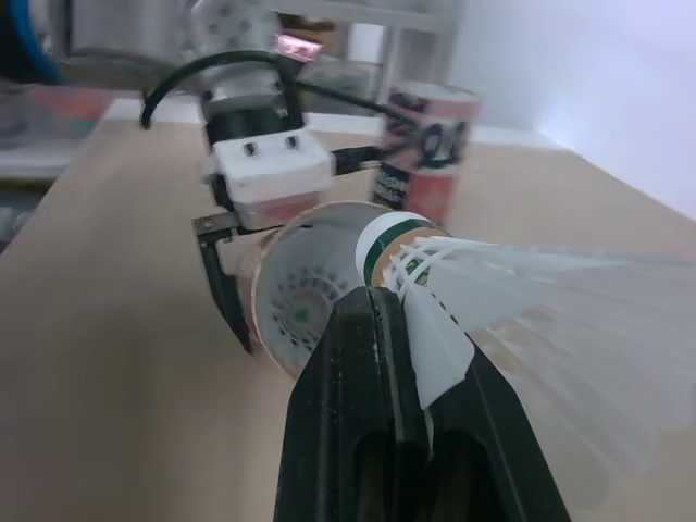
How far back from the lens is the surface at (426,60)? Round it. Approx. 93 cm.
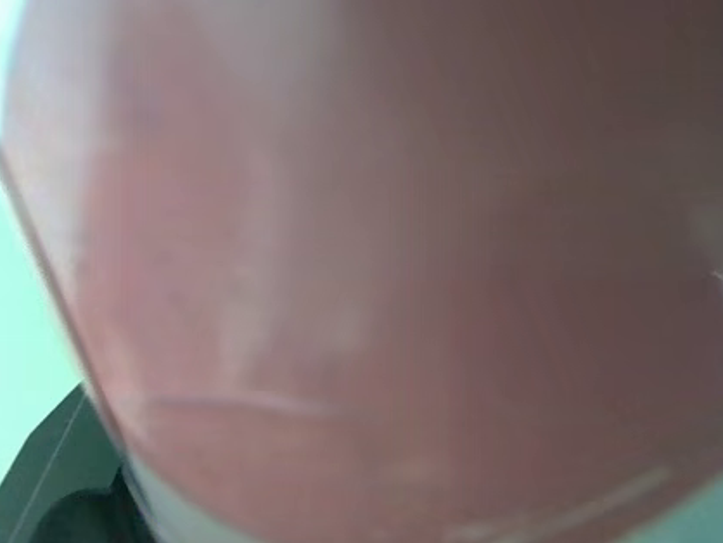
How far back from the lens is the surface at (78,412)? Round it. Approx. 7 cm.
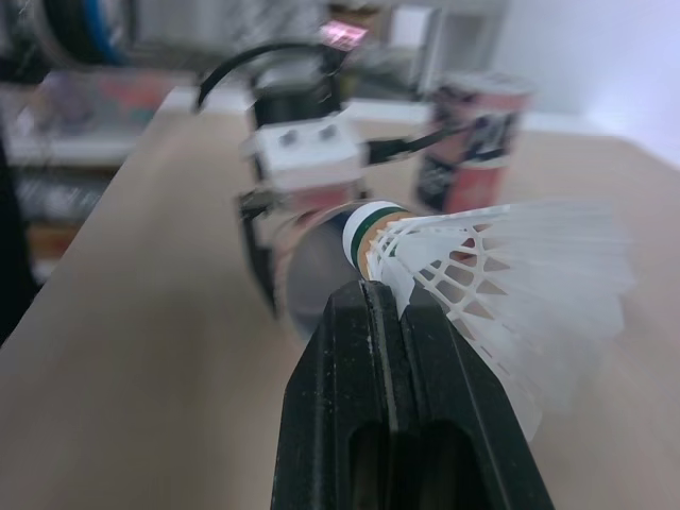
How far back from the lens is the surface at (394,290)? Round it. Approx. 9 cm.
